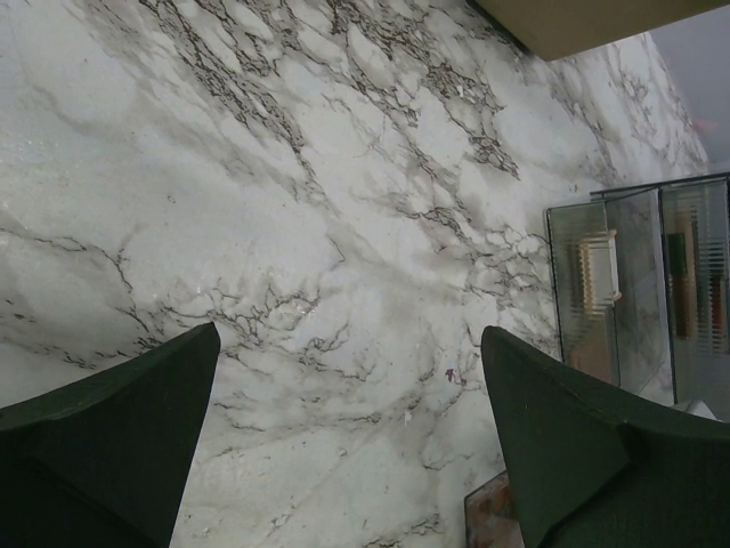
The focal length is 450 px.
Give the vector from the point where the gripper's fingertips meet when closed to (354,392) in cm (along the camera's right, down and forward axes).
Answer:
(-0.1, 4.4, 10.0)

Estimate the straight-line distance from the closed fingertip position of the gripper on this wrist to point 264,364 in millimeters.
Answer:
80

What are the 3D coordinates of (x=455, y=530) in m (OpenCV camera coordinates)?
(0.060, 0.174, 0.308)

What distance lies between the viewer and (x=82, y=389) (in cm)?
9.1

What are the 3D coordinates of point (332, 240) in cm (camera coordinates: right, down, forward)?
(-1.9, -2.1, 23.9)

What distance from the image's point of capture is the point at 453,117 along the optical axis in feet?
1.004

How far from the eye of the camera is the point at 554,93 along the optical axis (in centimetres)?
40.2

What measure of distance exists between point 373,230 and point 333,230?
2.9 cm

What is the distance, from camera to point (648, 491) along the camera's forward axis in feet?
0.202

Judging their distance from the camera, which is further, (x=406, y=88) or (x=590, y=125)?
(x=590, y=125)

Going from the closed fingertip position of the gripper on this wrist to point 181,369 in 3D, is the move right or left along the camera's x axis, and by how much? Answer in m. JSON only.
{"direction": "left", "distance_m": 0.044}

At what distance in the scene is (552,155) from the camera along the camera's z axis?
399 mm

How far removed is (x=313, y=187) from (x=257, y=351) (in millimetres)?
87

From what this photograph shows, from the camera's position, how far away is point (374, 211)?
259 mm

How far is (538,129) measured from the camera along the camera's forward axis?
0.383m

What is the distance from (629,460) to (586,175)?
440mm

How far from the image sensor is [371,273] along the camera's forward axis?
25.7 cm

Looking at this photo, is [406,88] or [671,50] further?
[671,50]

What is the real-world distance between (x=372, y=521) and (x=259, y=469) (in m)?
0.087

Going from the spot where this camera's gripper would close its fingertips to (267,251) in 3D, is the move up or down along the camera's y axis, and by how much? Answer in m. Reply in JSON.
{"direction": "up", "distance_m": 0.032}

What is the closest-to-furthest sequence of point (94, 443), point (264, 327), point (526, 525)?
point (94, 443) → point (526, 525) → point (264, 327)

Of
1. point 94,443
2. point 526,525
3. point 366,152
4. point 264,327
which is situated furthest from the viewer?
point 366,152

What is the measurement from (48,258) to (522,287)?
31.8 centimetres

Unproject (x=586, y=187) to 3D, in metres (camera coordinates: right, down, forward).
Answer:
(0.219, -0.092, 0.445)

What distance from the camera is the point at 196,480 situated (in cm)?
19.1

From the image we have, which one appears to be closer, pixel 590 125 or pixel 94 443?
pixel 94 443

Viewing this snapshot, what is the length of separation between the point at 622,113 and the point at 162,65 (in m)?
0.510
